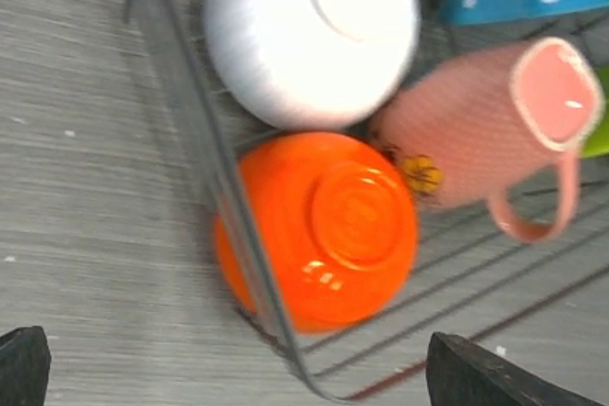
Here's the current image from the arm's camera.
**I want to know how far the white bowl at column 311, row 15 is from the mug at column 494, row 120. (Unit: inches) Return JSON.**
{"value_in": 3.9}

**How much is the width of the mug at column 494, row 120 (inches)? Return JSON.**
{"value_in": 3.7}

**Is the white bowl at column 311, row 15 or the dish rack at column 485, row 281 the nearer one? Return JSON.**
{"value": "white bowl"}

